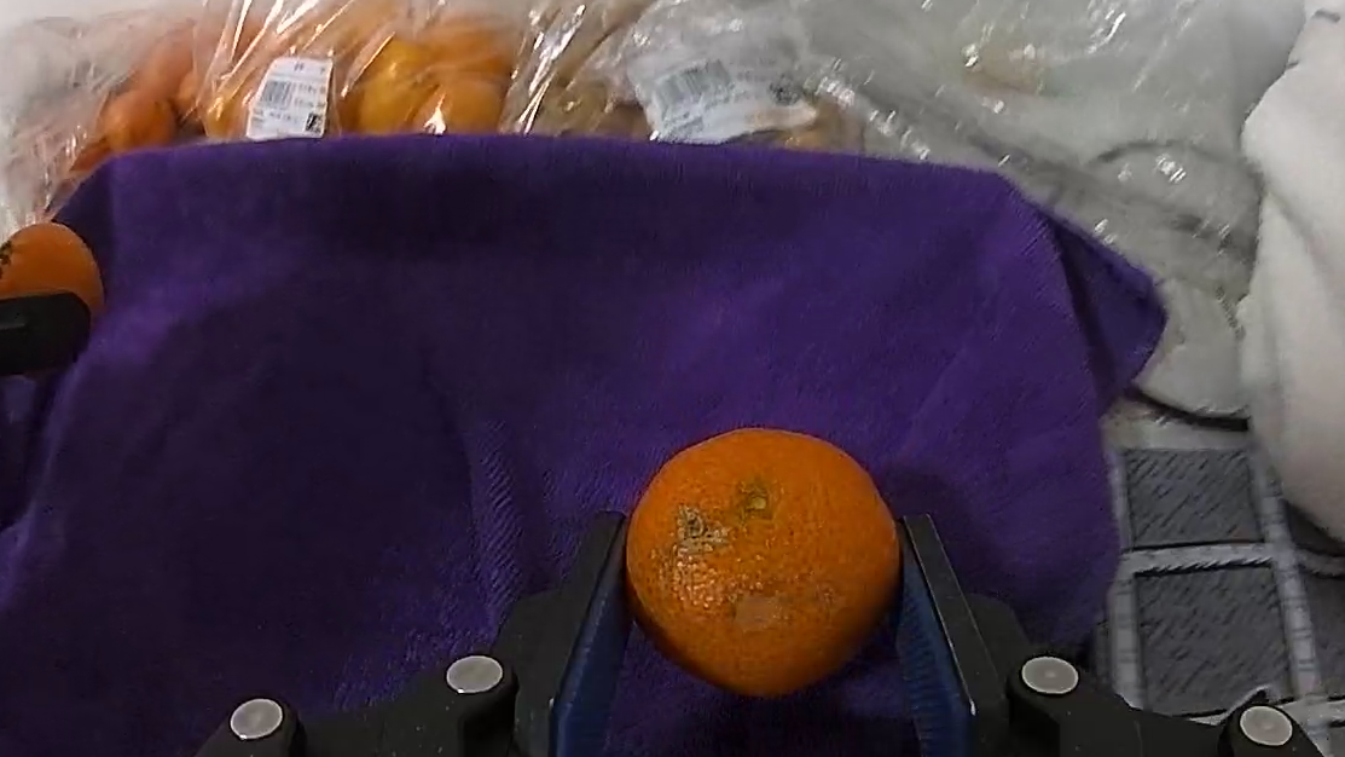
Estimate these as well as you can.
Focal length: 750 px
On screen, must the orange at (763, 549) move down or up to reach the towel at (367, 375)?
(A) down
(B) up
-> B
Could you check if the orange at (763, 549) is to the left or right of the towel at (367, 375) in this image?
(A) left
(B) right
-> B
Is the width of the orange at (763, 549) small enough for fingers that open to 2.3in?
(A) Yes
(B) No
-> A
